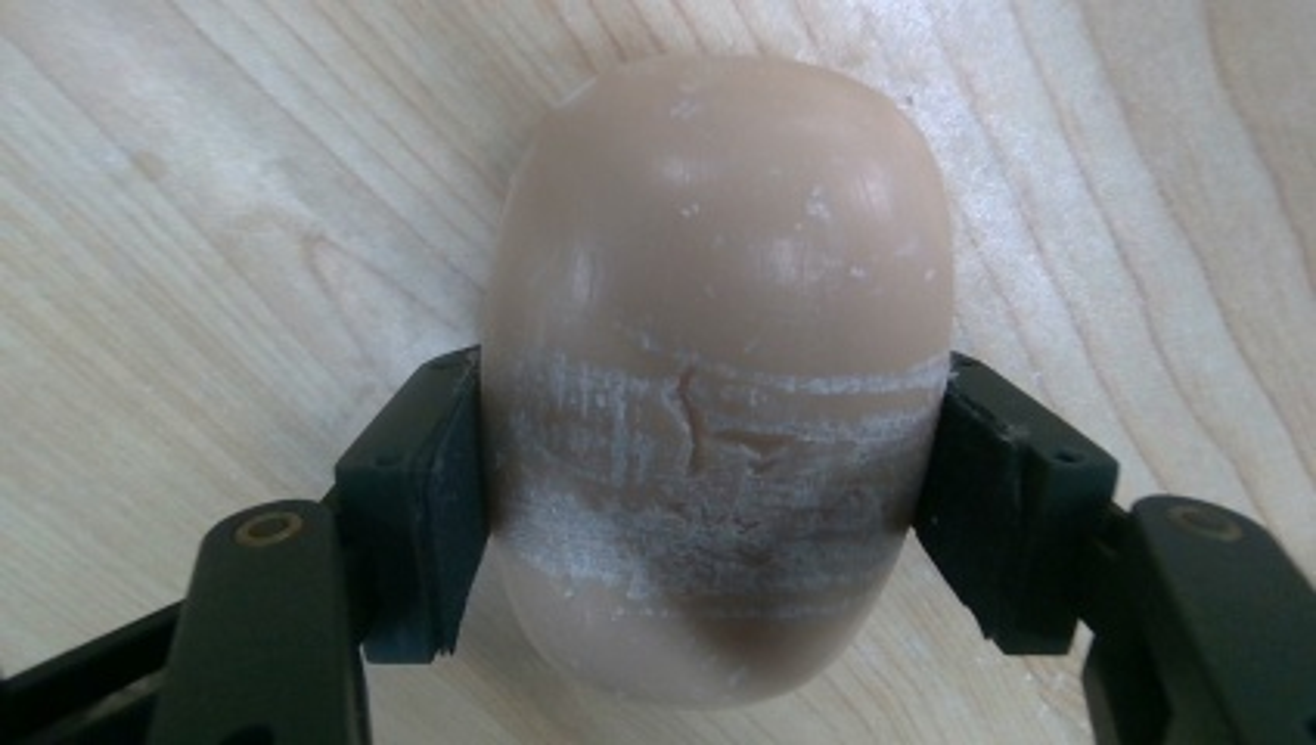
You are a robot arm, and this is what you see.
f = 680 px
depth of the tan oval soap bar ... 0.07 m.
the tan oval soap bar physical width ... 0.05 m.
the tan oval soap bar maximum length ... 0.07 m.
